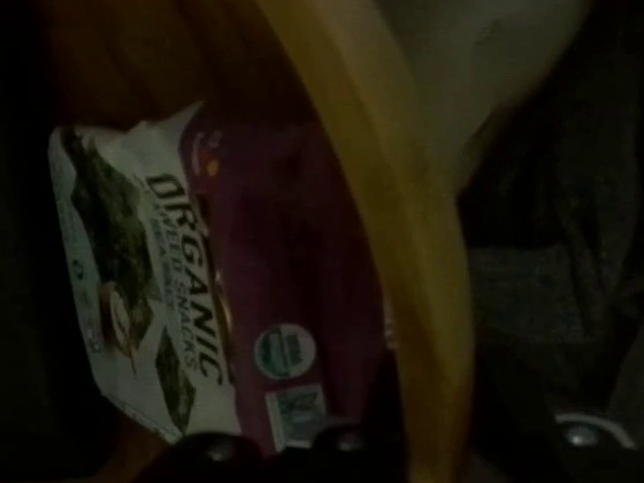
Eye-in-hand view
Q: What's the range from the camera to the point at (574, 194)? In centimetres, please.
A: About 74.2 cm
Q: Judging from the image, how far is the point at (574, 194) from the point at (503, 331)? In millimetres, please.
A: About 167 mm
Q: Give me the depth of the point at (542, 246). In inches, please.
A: About 30.1 in
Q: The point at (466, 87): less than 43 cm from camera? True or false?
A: False
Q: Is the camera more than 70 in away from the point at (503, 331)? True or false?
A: False
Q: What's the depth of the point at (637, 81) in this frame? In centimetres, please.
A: About 70.8 cm
